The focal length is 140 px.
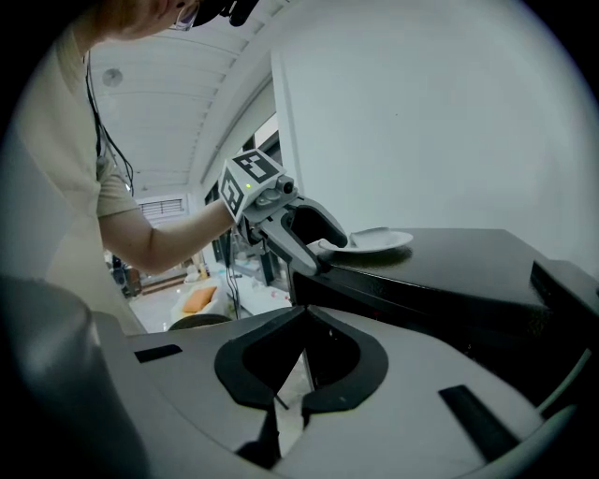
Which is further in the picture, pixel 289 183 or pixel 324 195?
pixel 324 195

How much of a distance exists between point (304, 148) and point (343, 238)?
58.5cm

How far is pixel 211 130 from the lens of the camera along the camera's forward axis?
161.4 centimetres

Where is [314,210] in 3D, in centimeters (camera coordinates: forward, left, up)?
(22.3, -1.4, 4.4)

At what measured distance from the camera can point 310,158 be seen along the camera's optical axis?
603mm

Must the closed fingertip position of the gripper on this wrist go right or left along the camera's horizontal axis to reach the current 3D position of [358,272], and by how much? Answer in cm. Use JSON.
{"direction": "right", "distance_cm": 6.2}

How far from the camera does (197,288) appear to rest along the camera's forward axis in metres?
1.574

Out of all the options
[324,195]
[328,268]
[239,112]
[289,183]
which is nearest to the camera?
[328,268]

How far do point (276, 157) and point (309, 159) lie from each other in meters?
0.781

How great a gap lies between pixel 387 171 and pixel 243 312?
2.044m

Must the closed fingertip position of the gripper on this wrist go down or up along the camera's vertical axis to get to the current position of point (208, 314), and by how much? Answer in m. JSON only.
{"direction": "down", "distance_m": 0.456}

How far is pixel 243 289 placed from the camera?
1589 mm

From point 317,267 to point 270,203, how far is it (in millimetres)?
105

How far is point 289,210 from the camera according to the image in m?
0.211

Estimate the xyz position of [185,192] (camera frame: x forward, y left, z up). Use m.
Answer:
(3.306, 3.500, 1.325)

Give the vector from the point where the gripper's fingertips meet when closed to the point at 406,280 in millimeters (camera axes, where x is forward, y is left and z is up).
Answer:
(1, -97, 15)

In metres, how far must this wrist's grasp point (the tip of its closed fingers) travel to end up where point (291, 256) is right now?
0.069

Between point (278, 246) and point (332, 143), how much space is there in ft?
1.784

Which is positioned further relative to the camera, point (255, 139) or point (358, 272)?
point (255, 139)

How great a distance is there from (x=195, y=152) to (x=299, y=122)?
2.935 metres

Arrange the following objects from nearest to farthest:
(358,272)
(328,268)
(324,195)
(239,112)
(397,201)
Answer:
(358,272) → (328,268) → (397,201) → (324,195) → (239,112)

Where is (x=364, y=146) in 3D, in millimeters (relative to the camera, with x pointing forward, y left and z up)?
(437, -213, 329)

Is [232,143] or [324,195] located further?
[232,143]

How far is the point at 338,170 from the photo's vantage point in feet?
1.733

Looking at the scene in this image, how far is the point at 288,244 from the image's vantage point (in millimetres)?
170

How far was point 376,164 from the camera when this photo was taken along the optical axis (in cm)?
42.6

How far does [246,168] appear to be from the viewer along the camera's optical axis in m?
0.163
